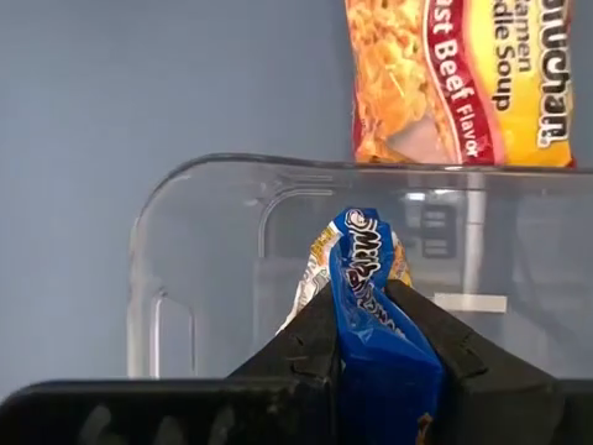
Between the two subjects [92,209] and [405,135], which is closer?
[405,135]

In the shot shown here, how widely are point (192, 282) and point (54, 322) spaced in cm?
9.1

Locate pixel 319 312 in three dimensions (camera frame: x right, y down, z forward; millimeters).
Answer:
(5, 19, 82)

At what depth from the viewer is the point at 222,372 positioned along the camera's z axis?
240mm

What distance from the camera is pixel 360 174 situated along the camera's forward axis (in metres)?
0.21

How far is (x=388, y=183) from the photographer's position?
0.694 ft

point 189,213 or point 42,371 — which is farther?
point 42,371

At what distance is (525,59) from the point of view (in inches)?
6.52

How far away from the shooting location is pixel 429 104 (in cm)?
17.2

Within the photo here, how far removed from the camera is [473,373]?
0.06 m

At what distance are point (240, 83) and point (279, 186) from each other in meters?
0.06

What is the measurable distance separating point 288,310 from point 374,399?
0.16 m

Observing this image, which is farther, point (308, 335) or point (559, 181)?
point (559, 181)

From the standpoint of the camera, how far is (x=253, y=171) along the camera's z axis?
22.3 centimetres

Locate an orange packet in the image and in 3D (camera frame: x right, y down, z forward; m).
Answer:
(460, 76), at (0.071, -0.064, 0.168)

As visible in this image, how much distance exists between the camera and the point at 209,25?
21.7 cm

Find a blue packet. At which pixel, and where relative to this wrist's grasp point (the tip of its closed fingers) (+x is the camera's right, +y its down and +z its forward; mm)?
(371, 324), offset (-5, 0, -31)

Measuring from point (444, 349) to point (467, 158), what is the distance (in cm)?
13.4

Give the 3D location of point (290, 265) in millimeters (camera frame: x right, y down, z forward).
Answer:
(-3, 24, 225)
